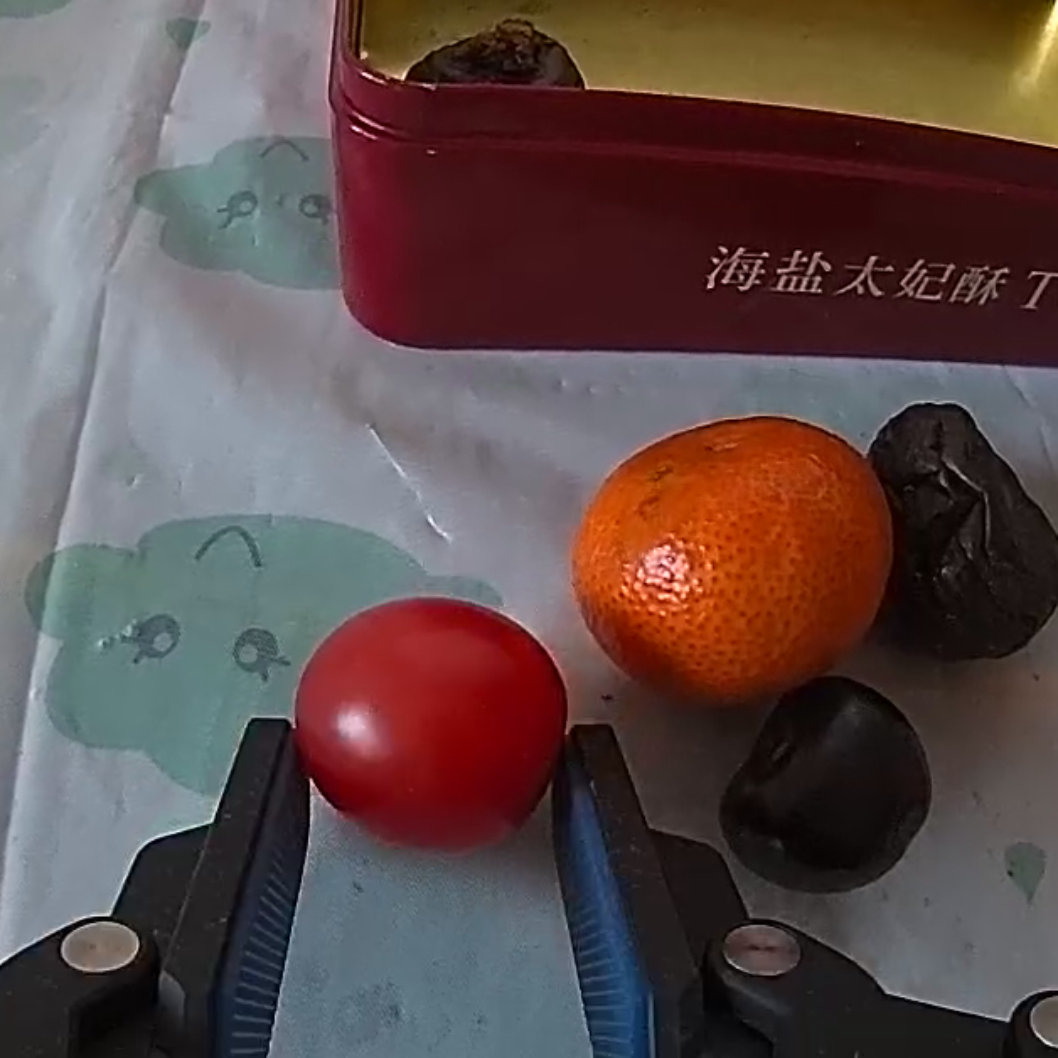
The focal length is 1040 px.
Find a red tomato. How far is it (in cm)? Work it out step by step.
Location: (433, 711)
Edges: (297, 689), (556, 754)
Span in pixels = sqrt((556 - 297)^2 + (754 - 689)^2) = 267 px
Real span ≈ 2.9 cm
Distance from the camera = focal length * real span / span in pixels = 1040 * 2.9 / 267 = 11.3 cm
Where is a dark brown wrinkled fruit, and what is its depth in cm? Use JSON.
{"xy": [986, 575], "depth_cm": 12.3}
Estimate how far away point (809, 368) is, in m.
0.17
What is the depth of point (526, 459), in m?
0.16
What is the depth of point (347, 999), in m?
0.12
